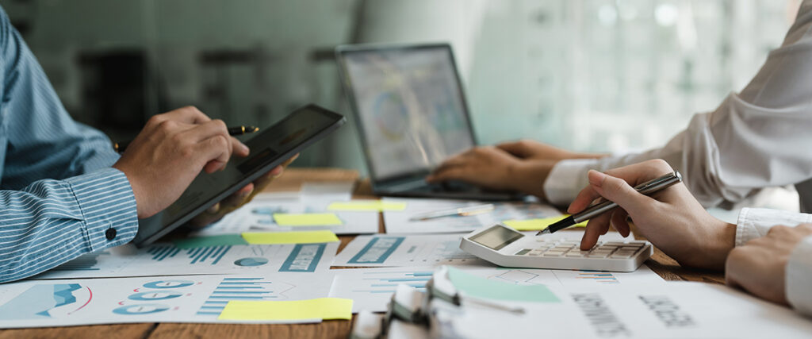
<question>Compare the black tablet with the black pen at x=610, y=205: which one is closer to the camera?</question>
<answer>The black pen</answer>
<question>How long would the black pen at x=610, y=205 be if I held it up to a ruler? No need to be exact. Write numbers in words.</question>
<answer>Thirteen centimetres</answer>
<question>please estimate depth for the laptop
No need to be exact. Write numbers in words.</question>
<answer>One hundred twenty-three centimetres</answer>
